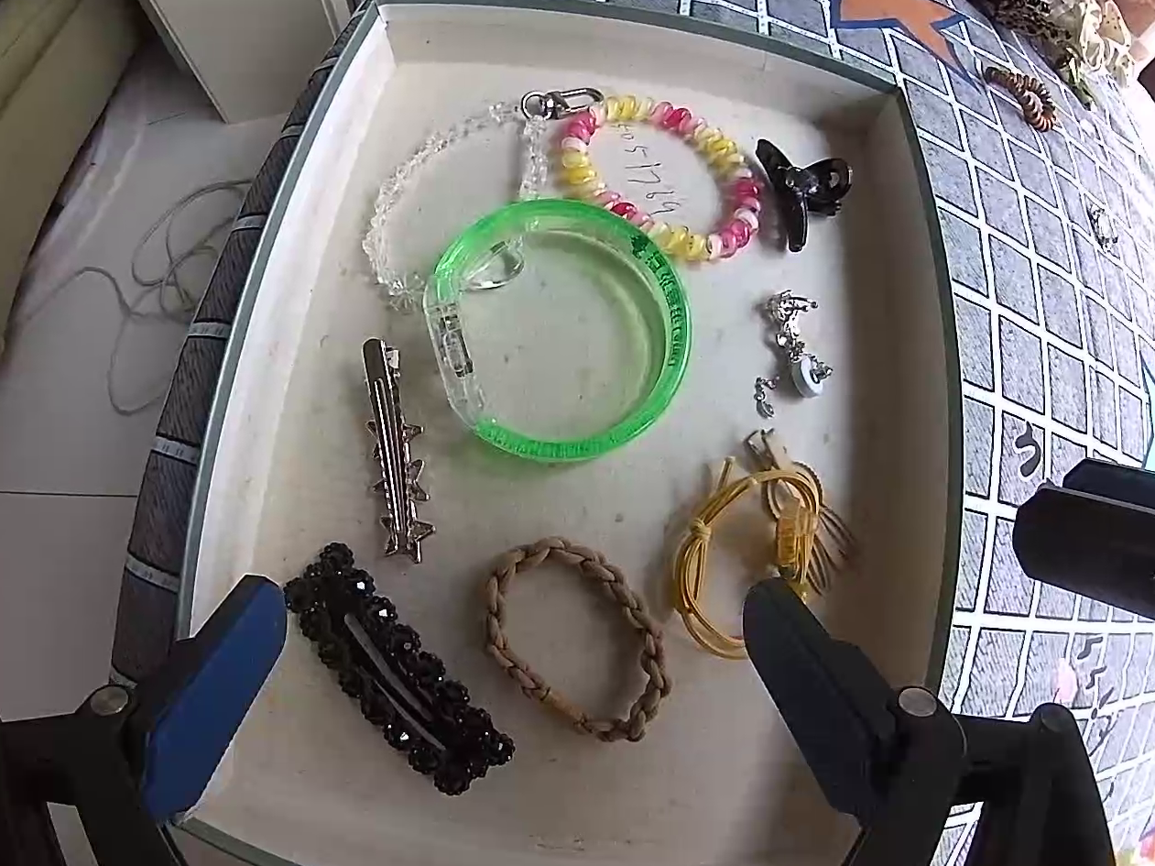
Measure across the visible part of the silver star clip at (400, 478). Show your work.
Physical size ≈ 6.3 cm
Endpoints: (382, 339), (412, 560)
Size in pixels = √((412 − 382)² + (560 − 339)²) = 223 px
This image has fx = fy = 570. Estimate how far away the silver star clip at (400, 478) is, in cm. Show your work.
Depth = focal length × physical size / size in pixels = 570 × 6.3 / 223 = 16.1 cm
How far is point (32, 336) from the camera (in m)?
0.774
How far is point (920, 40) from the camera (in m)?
0.210
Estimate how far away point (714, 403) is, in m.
0.164
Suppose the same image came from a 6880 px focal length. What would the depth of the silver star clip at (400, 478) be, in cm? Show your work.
Depth = focal length × physical size / size in pixels = 6880 × 6.3 / 223 = 194.4 cm
